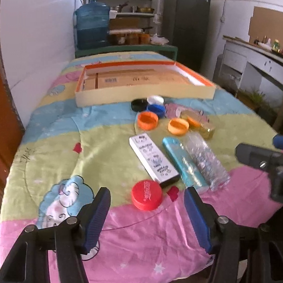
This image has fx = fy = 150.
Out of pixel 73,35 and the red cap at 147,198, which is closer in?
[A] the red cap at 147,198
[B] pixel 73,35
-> A
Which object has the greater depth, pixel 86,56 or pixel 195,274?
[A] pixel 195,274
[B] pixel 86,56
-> B
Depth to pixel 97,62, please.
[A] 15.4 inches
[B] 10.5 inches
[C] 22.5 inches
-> C
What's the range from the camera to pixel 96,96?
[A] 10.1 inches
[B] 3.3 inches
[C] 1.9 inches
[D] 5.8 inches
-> A
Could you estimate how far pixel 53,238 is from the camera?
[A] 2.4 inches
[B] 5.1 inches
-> A
